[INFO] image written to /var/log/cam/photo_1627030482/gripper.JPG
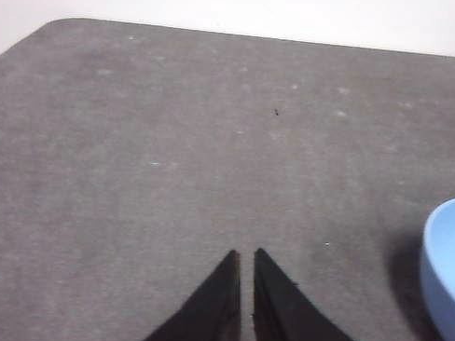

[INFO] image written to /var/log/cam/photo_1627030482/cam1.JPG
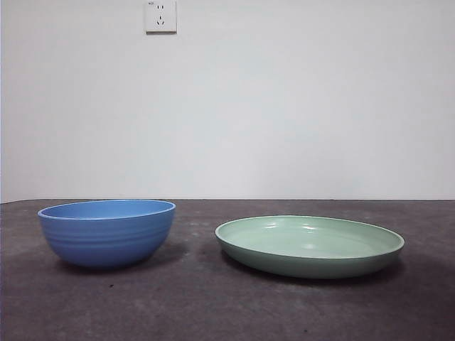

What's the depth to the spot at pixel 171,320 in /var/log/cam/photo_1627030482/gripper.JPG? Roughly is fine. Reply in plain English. The spot at pixel 171,320 in /var/log/cam/photo_1627030482/gripper.JPG appears at a camera distance of 9 cm.
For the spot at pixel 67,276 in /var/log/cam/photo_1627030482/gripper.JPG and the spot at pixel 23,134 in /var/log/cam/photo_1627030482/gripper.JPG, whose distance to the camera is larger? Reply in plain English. Comparing the spot at pixel 23,134 in /var/log/cam/photo_1627030482/gripper.JPG and the spot at pixel 67,276 in /var/log/cam/photo_1627030482/gripper.JPG, the more distant object is the spot at pixel 23,134 in /var/log/cam/photo_1627030482/gripper.JPG.
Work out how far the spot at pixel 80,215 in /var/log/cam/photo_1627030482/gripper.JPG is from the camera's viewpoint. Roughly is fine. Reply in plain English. Measured from the camera, the spot at pixel 80,215 in /var/log/cam/photo_1627030482/gripper.JPG is 31 cm away.
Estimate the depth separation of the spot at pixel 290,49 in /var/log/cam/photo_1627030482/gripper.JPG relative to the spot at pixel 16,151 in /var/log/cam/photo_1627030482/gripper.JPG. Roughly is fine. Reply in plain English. Relative to the spot at pixel 16,151 in /var/log/cam/photo_1627030482/gripper.JPG, the spot at pixel 290,49 in /var/log/cam/photo_1627030482/gripper.JPG is further back by 30 cm.
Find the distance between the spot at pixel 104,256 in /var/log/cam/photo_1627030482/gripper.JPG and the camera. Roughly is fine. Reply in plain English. The distance from the camera to the spot at pixel 104,256 in /var/log/cam/photo_1627030482/gripper.JPG is 28 cm.
